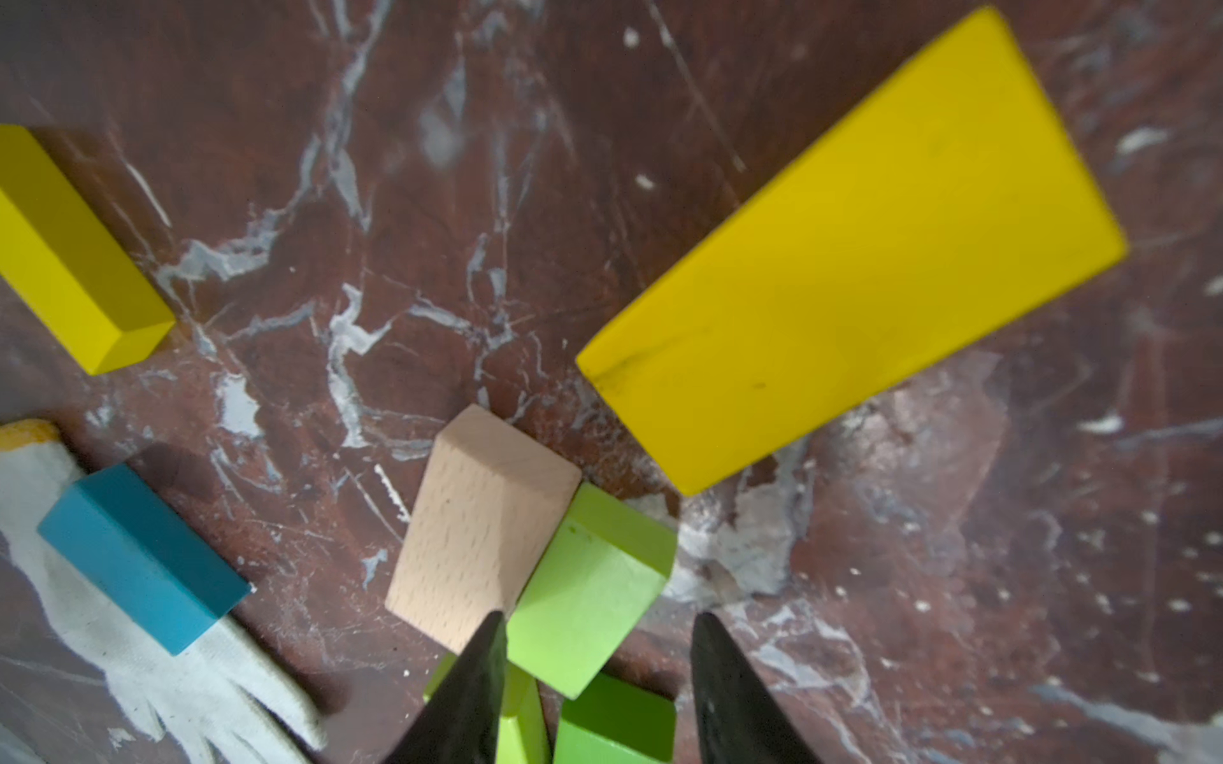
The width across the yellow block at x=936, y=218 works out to 0.03 m.
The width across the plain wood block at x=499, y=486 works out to 0.03 m.
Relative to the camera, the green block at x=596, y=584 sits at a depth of 0.09 m.
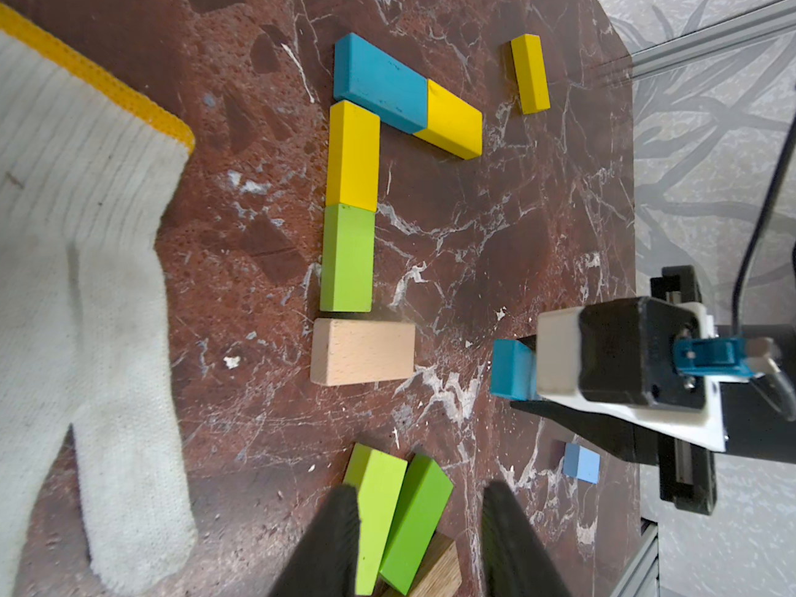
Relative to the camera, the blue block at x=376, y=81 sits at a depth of 0.22 m.
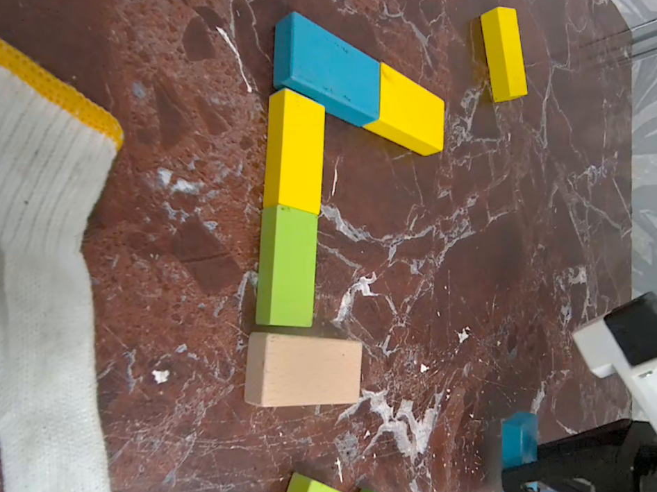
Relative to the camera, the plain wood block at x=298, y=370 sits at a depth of 0.21 m.
